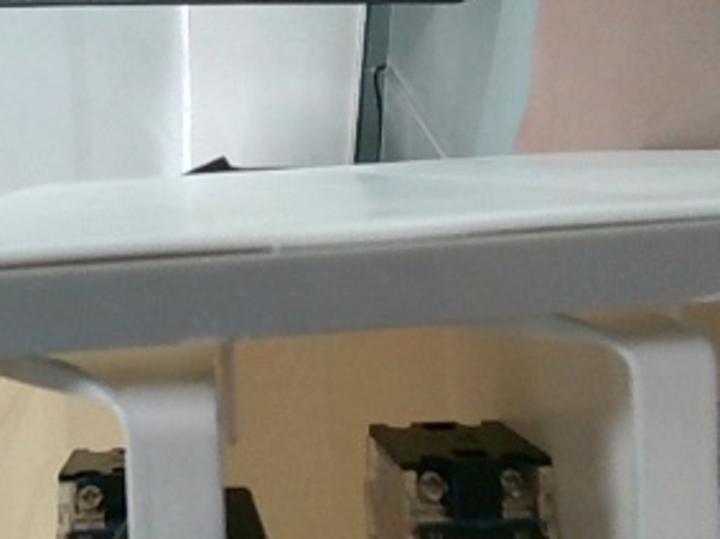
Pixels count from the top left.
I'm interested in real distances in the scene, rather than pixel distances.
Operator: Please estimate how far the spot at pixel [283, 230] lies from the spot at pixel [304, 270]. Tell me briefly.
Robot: I'd say 9mm.
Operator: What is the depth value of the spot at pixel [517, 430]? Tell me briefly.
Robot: Close to 214mm.
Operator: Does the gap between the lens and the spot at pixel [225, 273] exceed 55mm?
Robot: Yes
